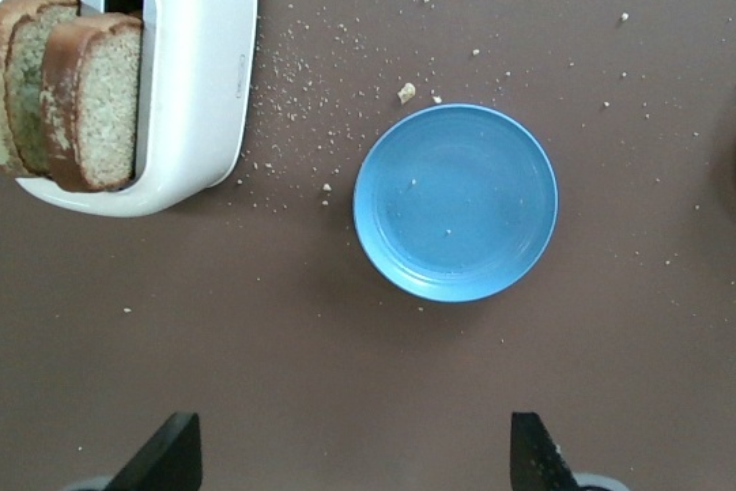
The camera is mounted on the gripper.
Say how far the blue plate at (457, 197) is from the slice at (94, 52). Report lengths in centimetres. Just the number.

33.7

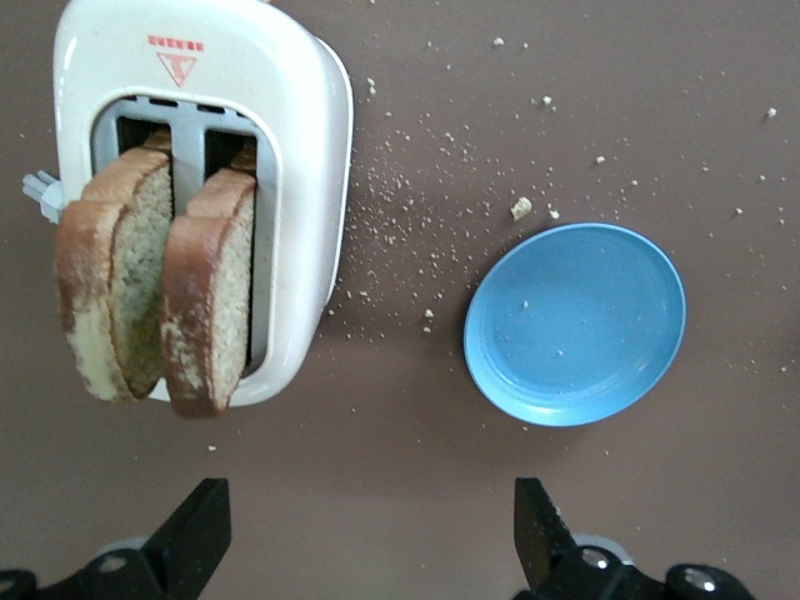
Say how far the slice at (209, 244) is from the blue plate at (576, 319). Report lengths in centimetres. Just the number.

35.0

